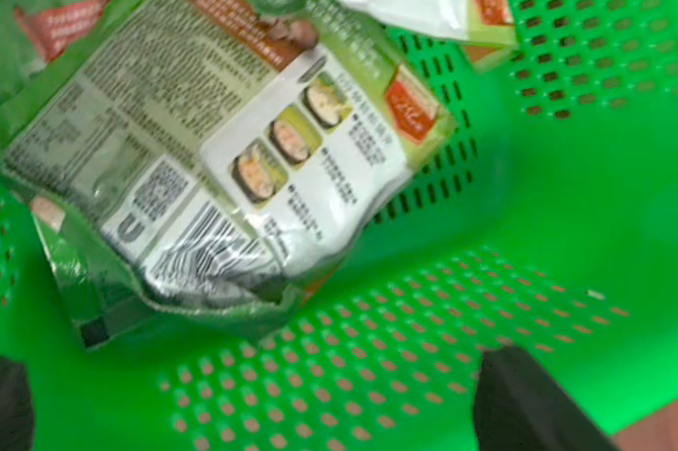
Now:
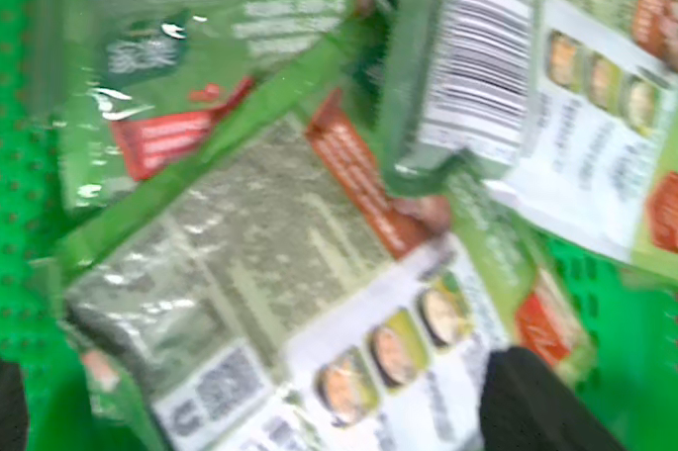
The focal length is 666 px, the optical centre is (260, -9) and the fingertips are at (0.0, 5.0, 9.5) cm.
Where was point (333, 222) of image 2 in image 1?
[220, 51]
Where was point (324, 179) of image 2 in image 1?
[206, 24]
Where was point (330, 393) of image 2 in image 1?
[245, 178]
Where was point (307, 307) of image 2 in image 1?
[212, 117]
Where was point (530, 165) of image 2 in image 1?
out of view
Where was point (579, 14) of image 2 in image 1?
out of view
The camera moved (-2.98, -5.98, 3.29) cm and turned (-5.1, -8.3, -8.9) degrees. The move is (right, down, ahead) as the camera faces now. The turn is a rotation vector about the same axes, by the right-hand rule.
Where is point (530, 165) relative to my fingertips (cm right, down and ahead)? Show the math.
Match in image 1: out of view, so can't triangulate
Depth ≈ 19.6 cm
Right of the camera ≈ 7.9 cm
Down from the camera ≈ 4.8 cm
Offset = (right, down, depth) - fingertips = (7.9, 4.8, 19.6) - (0.0, 5.0, 9.5) = (7.9, -0.2, 10.1) cm
Between the fingers? no
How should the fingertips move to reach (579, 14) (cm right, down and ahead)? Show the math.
Match in image 1: out of view, so can't triangulate
Depth ≈ 21.0 cm
Right of the camera = (x - centre x) × depth / focal length = (579 - 260) × 21.0 / 666 = 10.1 cm
Down from the camera = (y - centre y) × depth / focal length = (14 - (-9)) × 21.0 / 666 = 0.7 cm
Offset = (right, down, depth) - fingertips = (10.1, 0.7, 21.0) - (0.0, 5.0, 9.5) = (10.1, -4.3, 11.5) cm
Between the fingers? no
